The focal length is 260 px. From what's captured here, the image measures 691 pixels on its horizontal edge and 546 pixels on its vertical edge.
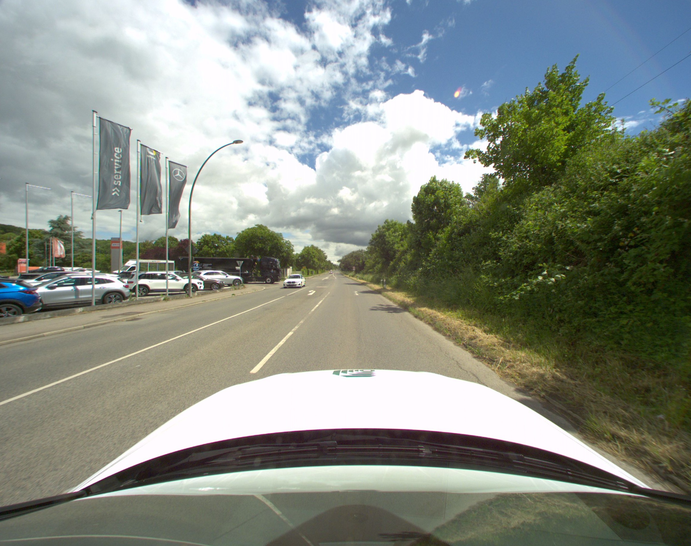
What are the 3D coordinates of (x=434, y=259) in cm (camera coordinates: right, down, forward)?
(491, -68, 1501)

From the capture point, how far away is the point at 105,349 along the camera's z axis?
18.0 feet

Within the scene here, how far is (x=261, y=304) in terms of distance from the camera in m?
12.6

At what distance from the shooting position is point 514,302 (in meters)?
6.98

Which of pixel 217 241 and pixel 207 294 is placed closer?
pixel 207 294

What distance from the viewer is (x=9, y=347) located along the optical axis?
5813mm

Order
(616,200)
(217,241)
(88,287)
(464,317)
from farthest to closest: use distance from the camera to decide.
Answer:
(217,241)
(88,287)
(464,317)
(616,200)

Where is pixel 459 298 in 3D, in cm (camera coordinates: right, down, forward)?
(413, 103, 977)

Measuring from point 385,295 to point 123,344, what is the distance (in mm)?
13442

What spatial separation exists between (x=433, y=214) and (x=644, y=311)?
56.2 ft

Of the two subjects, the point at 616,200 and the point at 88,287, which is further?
the point at 88,287

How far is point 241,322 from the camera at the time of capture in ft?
26.3

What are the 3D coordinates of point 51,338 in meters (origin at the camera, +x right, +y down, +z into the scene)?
(-7.59, 1.68, 6.56)

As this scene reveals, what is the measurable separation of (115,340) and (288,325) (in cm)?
407

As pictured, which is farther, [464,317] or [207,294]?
[207,294]

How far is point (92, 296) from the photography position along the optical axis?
12.5 m

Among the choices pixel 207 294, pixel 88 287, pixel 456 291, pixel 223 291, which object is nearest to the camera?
pixel 456 291

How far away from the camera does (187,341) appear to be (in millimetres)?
5858

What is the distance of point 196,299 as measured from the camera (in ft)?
51.7

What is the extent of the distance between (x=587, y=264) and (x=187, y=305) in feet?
50.5

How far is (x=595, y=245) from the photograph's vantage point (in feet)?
15.9

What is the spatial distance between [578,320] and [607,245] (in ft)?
4.81

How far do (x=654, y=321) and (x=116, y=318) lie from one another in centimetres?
1374
